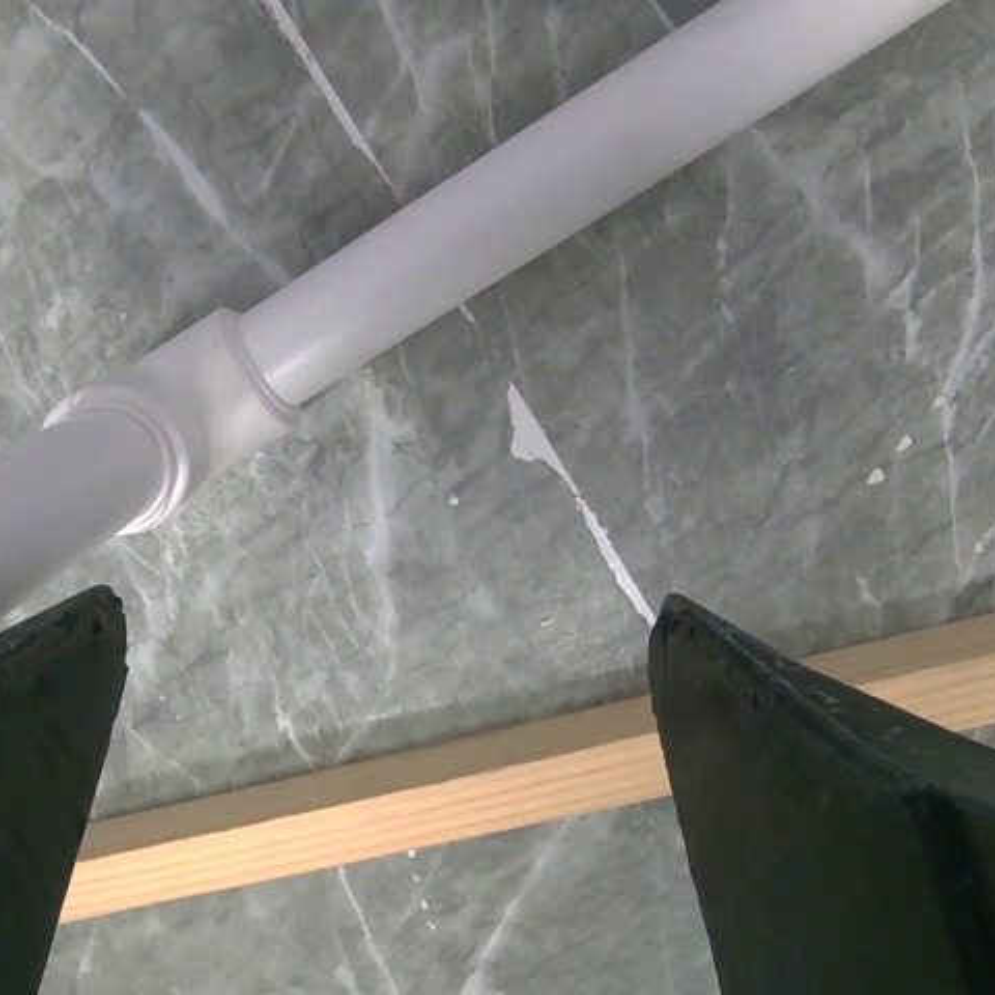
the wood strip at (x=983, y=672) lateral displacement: Right by 6 inches.
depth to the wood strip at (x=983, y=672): 9 inches.
